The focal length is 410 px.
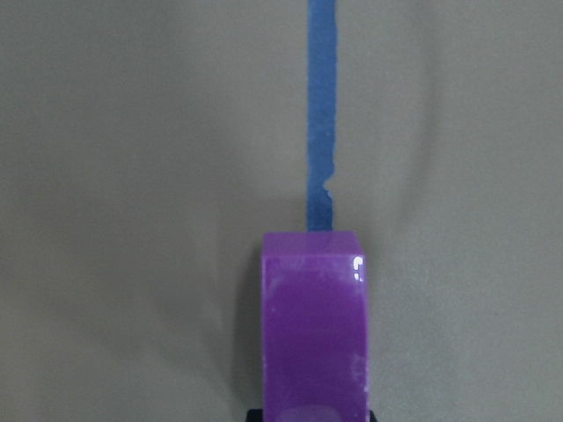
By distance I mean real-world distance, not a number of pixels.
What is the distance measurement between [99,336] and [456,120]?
0.157m

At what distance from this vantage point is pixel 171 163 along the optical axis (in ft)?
0.480

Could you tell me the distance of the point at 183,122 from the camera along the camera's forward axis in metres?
0.143

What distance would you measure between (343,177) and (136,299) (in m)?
0.091

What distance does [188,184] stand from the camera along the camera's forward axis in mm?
148

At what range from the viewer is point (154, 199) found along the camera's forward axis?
14.9 centimetres

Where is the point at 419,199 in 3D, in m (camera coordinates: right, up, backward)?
(0.050, 0.005, -0.150)

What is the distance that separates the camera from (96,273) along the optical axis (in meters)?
0.155

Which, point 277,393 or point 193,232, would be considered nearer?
point 277,393

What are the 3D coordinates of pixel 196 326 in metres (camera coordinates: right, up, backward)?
(-0.033, -0.044, -0.160)

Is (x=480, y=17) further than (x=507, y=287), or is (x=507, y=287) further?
(x=507, y=287)

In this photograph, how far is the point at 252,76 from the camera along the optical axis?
0.459 ft

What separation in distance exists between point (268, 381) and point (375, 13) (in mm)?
123

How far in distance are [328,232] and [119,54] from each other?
94 millimetres

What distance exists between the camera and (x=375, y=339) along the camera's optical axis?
0.533 feet

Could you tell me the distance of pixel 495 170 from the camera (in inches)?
5.82

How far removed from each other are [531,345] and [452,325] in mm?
34

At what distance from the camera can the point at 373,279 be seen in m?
0.157

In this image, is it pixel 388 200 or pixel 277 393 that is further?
pixel 388 200

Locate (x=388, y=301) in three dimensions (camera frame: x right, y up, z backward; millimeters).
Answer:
(41, -34, -159)
